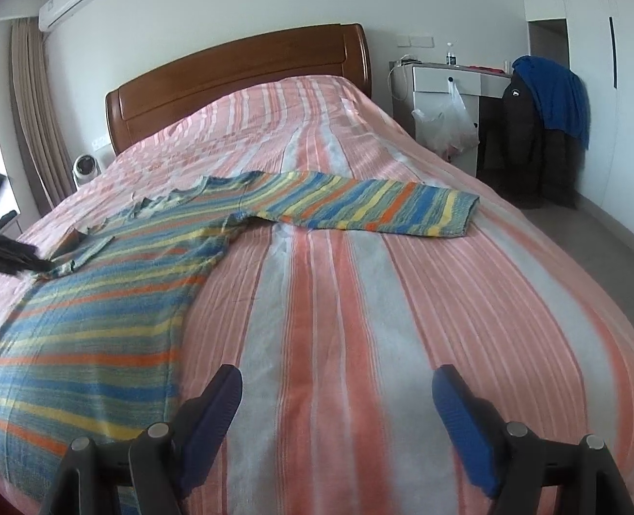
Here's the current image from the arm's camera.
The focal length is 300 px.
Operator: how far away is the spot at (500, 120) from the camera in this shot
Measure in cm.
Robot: 141.6 cm.
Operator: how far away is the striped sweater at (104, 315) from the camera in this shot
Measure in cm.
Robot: 22.3 cm.
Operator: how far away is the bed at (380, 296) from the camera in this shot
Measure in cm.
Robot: 18.8 cm.
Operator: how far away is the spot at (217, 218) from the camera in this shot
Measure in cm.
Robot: 35.9 cm.
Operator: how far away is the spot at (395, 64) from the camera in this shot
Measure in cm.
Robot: 165.7 cm.
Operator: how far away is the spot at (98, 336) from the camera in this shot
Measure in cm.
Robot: 20.0 cm.
